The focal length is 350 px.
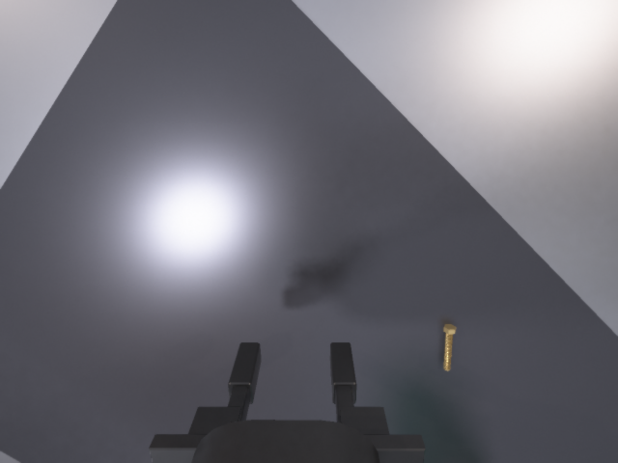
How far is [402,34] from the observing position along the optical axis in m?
0.16

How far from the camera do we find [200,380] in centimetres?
22.8

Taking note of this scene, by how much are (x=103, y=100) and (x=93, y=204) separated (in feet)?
0.18

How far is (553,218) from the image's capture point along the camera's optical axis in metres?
0.19

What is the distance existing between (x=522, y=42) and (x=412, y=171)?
7.4cm

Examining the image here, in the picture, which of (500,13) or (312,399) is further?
(312,399)

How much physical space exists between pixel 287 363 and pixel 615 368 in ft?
0.66

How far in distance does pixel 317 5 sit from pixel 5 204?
0.19 m

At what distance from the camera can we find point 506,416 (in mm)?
231

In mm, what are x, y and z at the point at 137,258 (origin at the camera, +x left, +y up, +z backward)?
(97, -15, -201)

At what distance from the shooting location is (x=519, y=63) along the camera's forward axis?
0.16 m

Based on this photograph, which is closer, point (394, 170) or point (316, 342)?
point (394, 170)

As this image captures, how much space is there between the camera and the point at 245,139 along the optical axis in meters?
0.18

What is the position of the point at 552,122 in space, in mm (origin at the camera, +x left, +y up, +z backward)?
(-119, 53, -173)

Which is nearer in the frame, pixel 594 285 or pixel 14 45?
pixel 14 45

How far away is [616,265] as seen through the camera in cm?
19.6

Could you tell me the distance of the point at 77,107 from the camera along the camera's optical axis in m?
0.17
